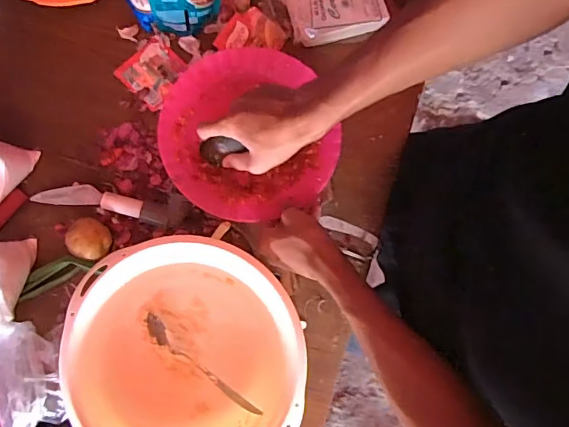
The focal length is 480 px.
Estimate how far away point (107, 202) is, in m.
0.599
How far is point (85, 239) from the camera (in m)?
0.572
